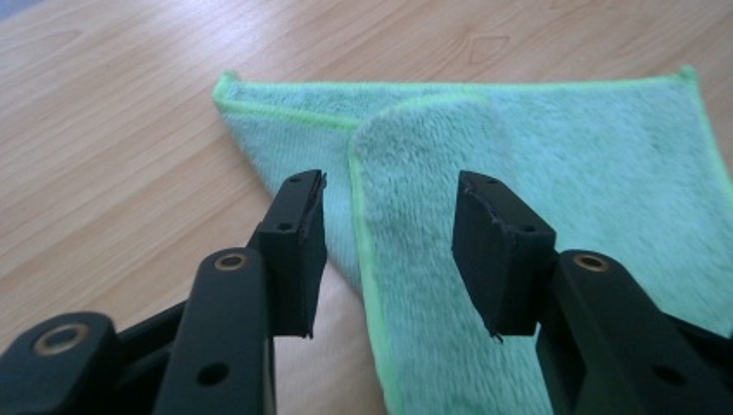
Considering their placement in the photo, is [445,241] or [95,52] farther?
[95,52]

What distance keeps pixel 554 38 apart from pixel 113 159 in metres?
0.246

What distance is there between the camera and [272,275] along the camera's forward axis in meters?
0.080

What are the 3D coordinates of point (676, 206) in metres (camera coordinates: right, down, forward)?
(0.142, 0.000, 0.168)

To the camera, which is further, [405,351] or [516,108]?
[516,108]

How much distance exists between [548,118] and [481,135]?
0.130ft

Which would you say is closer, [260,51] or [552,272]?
[552,272]

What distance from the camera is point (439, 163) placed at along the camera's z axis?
0.168 metres

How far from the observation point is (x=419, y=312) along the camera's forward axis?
14.2cm

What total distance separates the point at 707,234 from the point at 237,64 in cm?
24.4

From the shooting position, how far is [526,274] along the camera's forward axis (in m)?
0.078

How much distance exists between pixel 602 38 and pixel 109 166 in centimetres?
27.3

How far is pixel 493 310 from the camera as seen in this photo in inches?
3.31

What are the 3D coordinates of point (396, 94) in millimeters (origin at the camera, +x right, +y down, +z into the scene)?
(16, -56, 188)

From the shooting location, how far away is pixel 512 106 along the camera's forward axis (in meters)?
0.188

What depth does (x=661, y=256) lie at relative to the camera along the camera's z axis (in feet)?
0.522

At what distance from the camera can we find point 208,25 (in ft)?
0.730

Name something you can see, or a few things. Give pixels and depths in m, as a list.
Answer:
- cloth [424, 173]: 0.166 m
